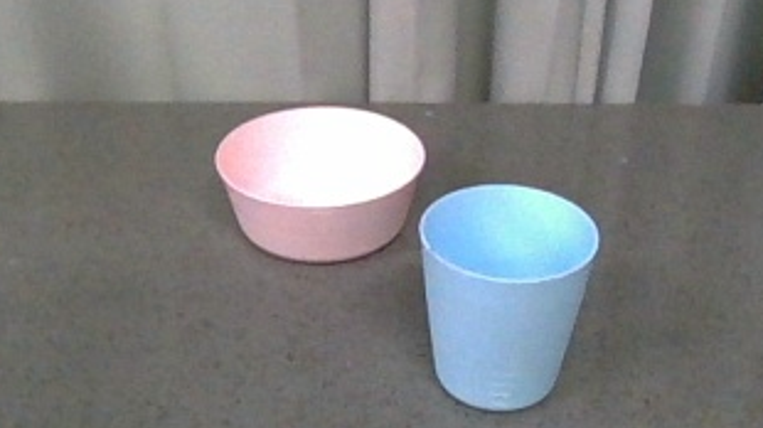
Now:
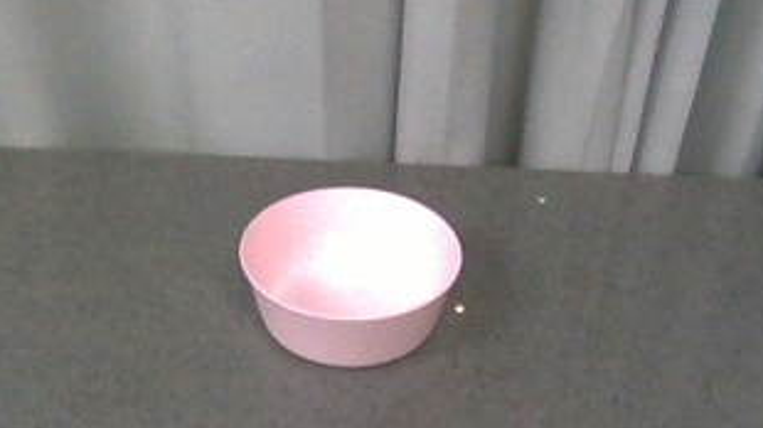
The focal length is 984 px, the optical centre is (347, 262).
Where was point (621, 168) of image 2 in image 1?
[585, 96]
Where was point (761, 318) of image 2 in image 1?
[717, 214]
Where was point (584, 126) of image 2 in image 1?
[547, 55]
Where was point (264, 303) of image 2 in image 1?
[238, 201]
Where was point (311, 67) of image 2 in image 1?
[285, 8]
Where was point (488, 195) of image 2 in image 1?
[458, 125]
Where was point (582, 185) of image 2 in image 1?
[548, 114]
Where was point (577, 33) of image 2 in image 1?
out of view
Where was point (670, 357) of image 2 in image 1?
[629, 248]
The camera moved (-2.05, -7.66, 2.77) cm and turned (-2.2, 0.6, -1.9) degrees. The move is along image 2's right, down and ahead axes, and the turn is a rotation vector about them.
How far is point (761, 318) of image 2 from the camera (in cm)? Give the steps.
In image 1: (717, 214)
Lens distortion: small
With the camera's turn undone = (717, 214) rotated by (2.2, -0.6, 1.9) degrees = (708, 188)
Parallax in y = 188 - 318 = -130 px
Pixels from centre = 188 - 262 = -74 px
Depth = (focal length · move down - pixels from centre · move ahead) / parallax = (984 · (-7.66) - (-74) · 2.77) / (-130) = (-7537.44 - (-204.98)) / (-130) = -7332.46 / (-130) = 56.4 cm
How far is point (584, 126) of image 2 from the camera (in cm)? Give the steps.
In image 1: (547, 55)
Lens distortion: small
With the camera's turn undone = (547, 55) rotated by (2.2, -0.6, 1.9) degrees = (545, 22)
Parallax in y = 22 - 126 = -104 px
Pixels from centre = 22 - 262 = -240 px
Depth = (focal length · move down - pixels from centre · move ahead) / parallax = (984 · (-7.66) - (-240) · 2.77) / (-104) = (-7537.44 - (-664.8)) / (-104) = -6872.64 / (-104) = 66.1 cm
